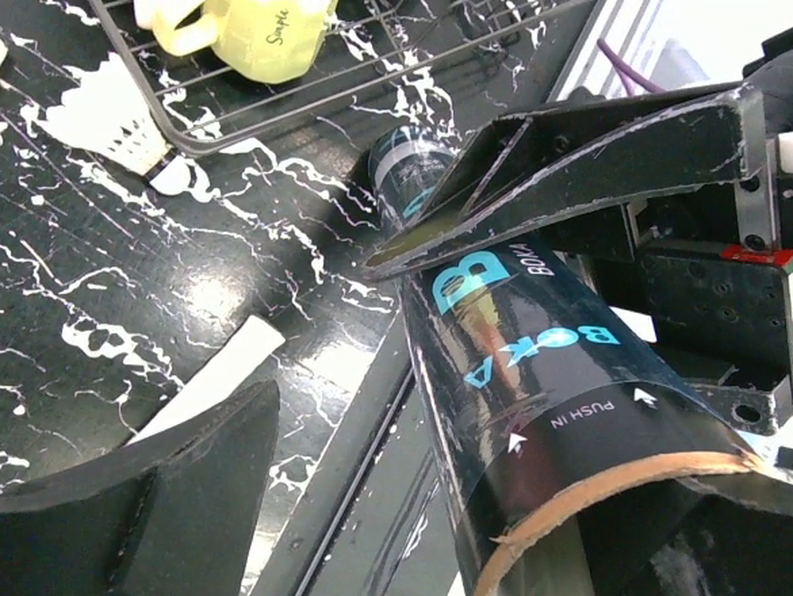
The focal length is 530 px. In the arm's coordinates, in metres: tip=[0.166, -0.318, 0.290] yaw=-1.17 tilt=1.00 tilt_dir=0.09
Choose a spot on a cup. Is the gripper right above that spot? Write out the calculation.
Cup: pixel (268, 37)
Where the gripper would land: (416, 394)
Error right in the image ≈ -0.014 m
Error up in the image ≈ 0.211 m
Image right, in the arm's axes = (cos(yaw), sin(yaw)) = (cos(-1.17), sin(-1.17)) = (0.390, -0.921)
Image up, in the arm's axes = (-sin(yaw), cos(yaw)) = (0.921, 0.390)
Move = error right · image right + error up · image up = -0.014 · (0.390, -0.921) + 0.211 · (0.921, 0.390) = (0.189, 0.095) m
Target = tip + move = (0.166, -0.318) + (0.189, 0.095) = (0.355, -0.223) m
Distance to move = √(0.189² + 0.095²) = 0.212 m
Lined up (within 0.02 m)? 0.212 ≥ 0.02, so no
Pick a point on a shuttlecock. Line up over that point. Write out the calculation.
Shuttlecock: pixel (100, 117)
Where the gripper would land: (416, 394)
Error right in the image ≈ -0.106 m
Error up in the image ≈ 0.152 m
Image right, in the arm's axes = (cos(yaw), sin(yaw)) = (cos(-1.17), sin(-1.17)) = (0.390, -0.921)
Image up, in the arm's axes = (-sin(yaw), cos(yaw)) = (0.921, 0.390)
Move = error right · image right + error up · image up = -0.106 · (0.390, -0.921) + 0.152 · (0.921, 0.390) = (0.099, 0.157) m
Target = tip + move = (0.166, -0.318) + (0.099, 0.157) = (0.265, -0.161) m
Distance to move = √(0.099² + 0.157²) = 0.186 m
Lined up before the move (within 0.02 m)? 0.186 ≥ 0.02, so no
